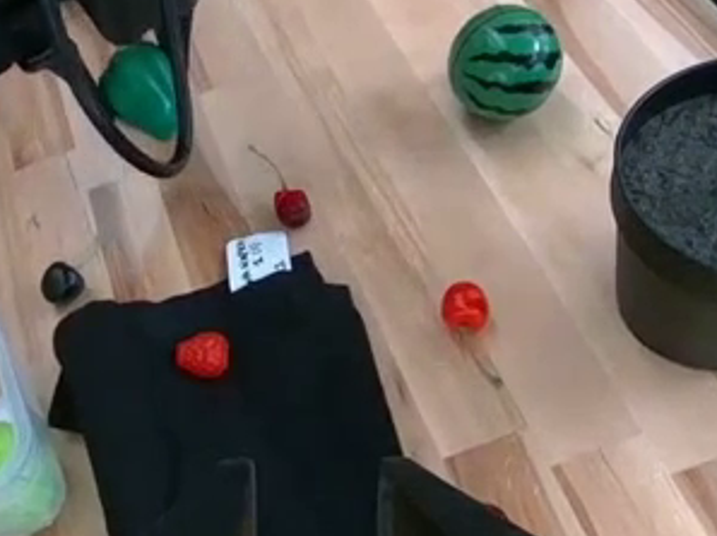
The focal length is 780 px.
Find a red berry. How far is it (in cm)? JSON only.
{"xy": [465, 304], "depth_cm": 39.0}
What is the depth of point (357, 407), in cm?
38.4
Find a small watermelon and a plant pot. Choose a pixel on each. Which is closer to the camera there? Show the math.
Small watermelon: at (508, 56), depth ≈ 42.1 cm
Plant pot: at (715, 320), depth ≈ 32.2 cm
Depths: 32.2 < 42.1
Closer: plant pot
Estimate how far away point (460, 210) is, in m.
0.440
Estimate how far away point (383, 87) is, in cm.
49.9
